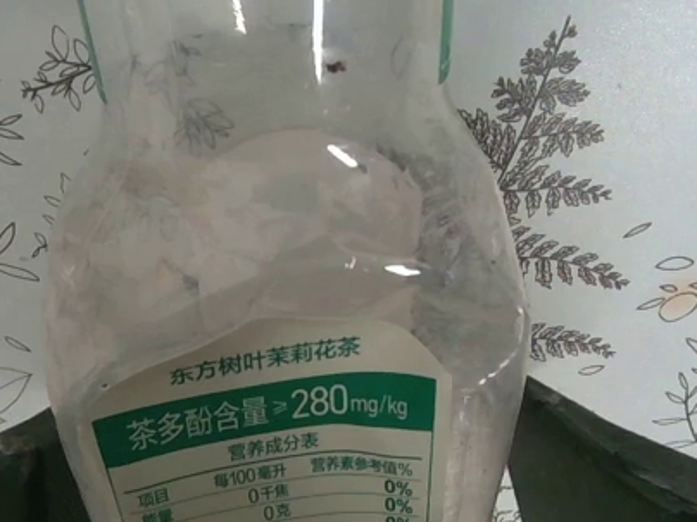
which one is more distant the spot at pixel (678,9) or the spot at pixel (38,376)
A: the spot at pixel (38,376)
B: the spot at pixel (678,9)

A

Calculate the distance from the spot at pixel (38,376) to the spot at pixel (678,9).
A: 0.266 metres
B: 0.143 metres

B

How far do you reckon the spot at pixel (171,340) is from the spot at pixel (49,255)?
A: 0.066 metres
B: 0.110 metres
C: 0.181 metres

A

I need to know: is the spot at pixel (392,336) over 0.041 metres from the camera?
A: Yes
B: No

A

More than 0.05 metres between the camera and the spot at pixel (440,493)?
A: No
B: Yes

B

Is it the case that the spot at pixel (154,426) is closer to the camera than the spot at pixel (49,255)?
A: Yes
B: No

A

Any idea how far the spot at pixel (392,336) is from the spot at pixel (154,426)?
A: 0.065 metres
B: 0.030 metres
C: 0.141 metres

B

